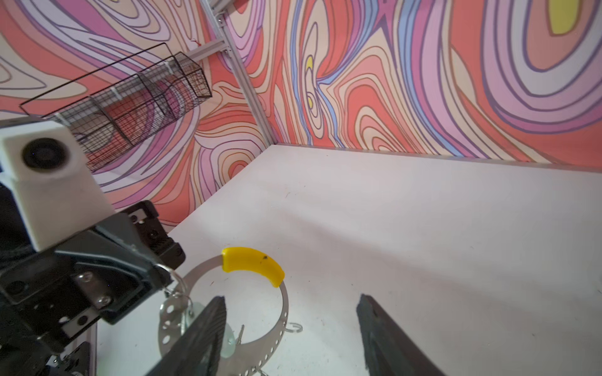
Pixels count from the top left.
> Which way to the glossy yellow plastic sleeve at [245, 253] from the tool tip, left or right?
Left, that's it.
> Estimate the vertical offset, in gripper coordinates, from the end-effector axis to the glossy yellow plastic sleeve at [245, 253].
It's 4.0 centimetres down.
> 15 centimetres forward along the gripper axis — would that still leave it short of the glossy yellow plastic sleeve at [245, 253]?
nope
